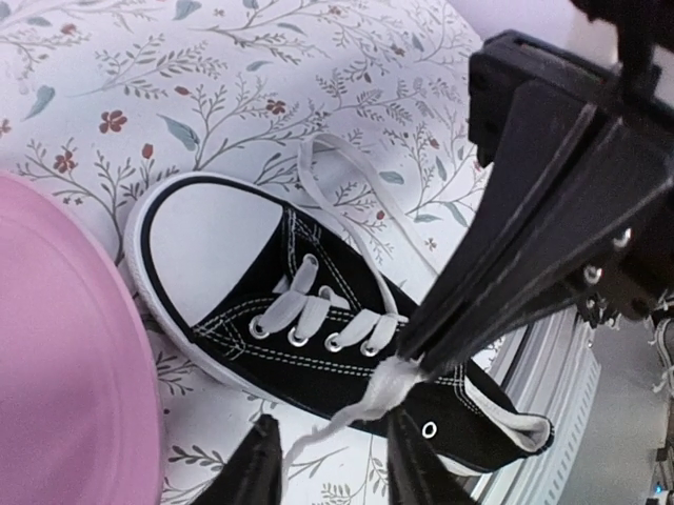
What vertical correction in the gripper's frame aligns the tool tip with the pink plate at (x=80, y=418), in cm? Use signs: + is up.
-2.6

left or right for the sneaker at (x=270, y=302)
left

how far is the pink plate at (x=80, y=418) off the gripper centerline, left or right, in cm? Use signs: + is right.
-10.6

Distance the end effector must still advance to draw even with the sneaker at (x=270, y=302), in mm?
53

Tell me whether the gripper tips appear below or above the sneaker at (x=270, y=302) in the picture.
below

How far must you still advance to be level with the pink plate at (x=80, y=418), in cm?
0.8

